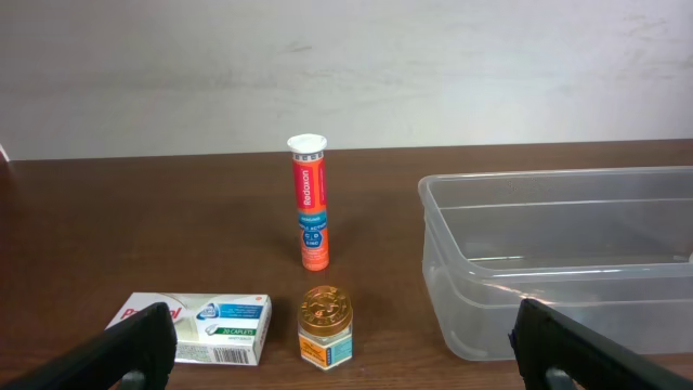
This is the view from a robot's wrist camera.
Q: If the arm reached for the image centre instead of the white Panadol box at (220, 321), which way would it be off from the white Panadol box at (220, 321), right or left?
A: right
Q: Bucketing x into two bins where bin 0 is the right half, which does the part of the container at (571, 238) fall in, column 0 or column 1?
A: column 0
